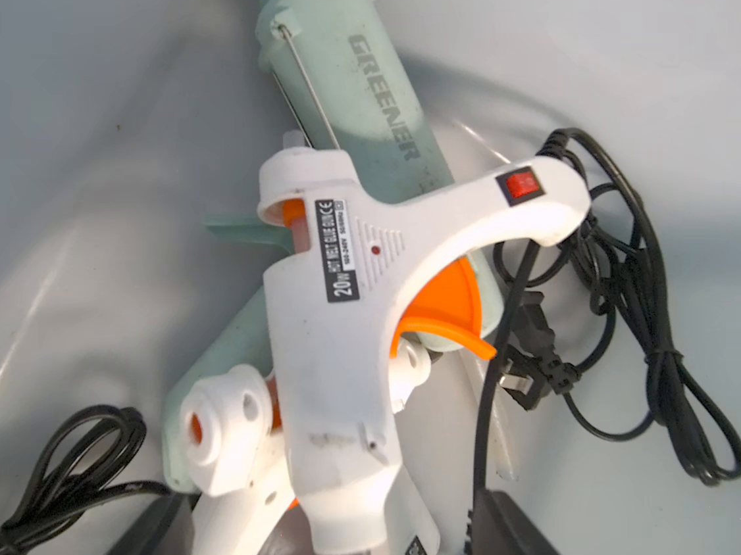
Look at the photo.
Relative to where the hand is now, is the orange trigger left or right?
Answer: right
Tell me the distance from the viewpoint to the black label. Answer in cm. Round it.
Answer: approx. 13 centimeters
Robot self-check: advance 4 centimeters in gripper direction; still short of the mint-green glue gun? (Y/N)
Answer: Y
